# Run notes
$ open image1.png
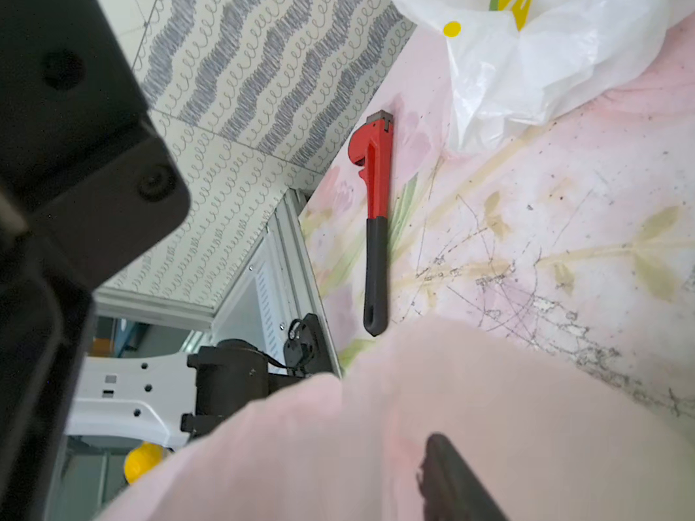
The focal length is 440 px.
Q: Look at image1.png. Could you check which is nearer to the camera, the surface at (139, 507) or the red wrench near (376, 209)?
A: the surface at (139, 507)
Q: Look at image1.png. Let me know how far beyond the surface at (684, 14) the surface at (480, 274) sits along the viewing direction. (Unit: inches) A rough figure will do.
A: 4 inches
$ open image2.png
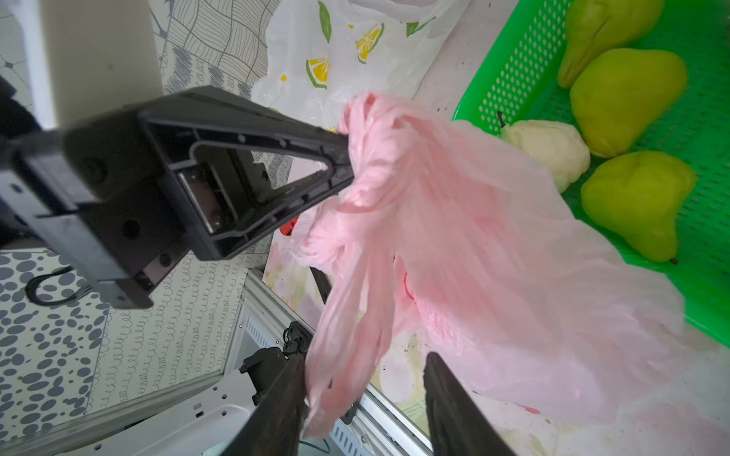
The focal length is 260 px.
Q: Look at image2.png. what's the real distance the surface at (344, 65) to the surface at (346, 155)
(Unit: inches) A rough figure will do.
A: 16 inches
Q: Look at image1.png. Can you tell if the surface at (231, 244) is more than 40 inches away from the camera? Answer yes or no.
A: no
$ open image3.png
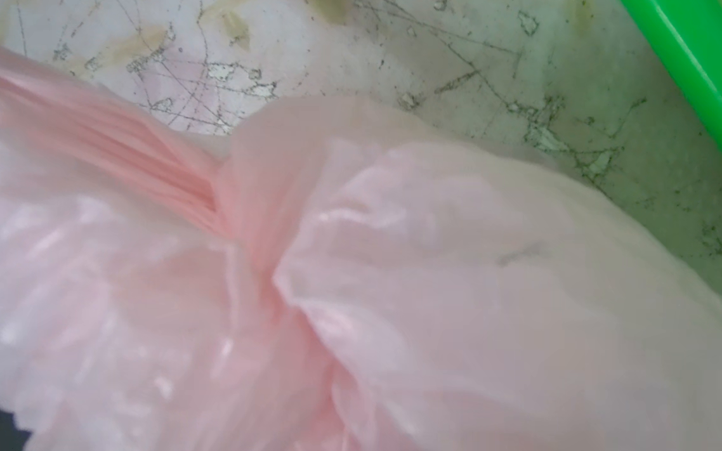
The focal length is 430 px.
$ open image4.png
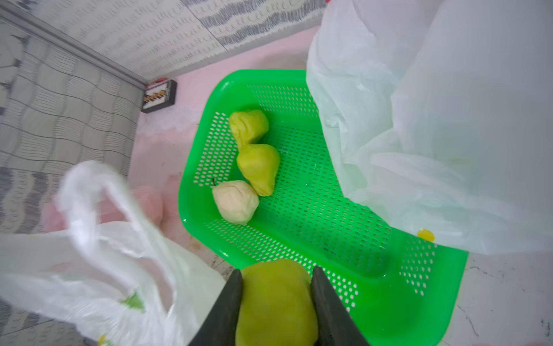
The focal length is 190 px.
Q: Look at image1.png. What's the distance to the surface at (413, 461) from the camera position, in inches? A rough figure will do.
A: 5 inches
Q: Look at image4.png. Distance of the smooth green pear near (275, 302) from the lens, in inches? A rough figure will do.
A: 3 inches
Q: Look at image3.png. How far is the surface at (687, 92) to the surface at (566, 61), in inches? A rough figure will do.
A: 4 inches
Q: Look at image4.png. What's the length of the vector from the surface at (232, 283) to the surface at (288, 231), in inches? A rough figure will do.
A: 10 inches
